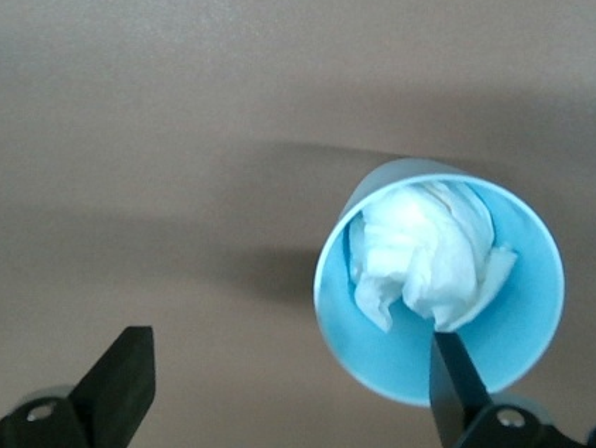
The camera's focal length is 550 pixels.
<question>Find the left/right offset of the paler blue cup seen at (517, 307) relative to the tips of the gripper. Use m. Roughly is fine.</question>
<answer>Right: 0.08 metres.</answer>
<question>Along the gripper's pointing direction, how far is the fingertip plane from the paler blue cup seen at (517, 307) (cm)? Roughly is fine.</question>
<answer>3 centimetres.</answer>
